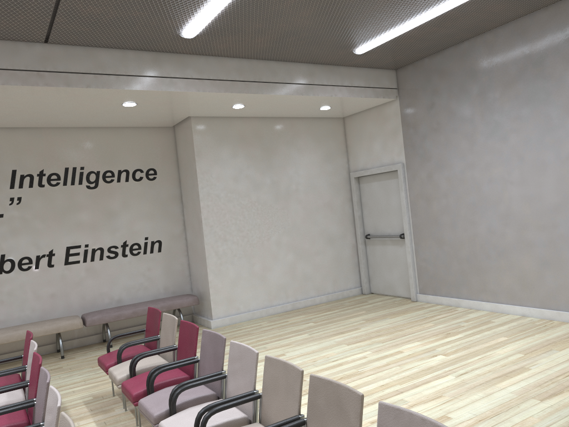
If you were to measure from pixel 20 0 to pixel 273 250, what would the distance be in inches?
216

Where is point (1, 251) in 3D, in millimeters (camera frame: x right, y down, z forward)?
(-4234, 564, 7385)

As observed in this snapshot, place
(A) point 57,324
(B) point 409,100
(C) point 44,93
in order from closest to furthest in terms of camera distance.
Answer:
1. (C) point 44,93
2. (A) point 57,324
3. (B) point 409,100

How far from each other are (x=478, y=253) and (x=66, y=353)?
6410 mm

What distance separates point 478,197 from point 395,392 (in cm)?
375

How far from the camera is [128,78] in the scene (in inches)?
240

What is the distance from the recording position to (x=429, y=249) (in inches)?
323

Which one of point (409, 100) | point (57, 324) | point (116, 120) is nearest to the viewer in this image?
point (57, 324)

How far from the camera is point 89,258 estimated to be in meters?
8.01

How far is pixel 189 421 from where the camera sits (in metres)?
3.27

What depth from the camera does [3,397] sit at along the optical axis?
4132 millimetres

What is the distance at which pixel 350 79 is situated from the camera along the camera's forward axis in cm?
794

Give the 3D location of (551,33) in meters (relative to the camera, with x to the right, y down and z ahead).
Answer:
(3.34, -2.25, 6.16)

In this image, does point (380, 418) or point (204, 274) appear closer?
point (380, 418)

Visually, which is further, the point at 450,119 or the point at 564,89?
the point at 450,119

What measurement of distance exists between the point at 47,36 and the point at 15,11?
80cm

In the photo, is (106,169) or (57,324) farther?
(106,169)

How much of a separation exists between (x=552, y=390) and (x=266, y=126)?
20.1ft

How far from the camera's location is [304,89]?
294 inches

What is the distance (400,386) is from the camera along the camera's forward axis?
478cm

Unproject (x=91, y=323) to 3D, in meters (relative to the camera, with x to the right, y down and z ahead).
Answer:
(-2.91, 1.66, 7.44)

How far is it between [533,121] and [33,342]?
634 cm

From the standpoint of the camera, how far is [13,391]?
429cm
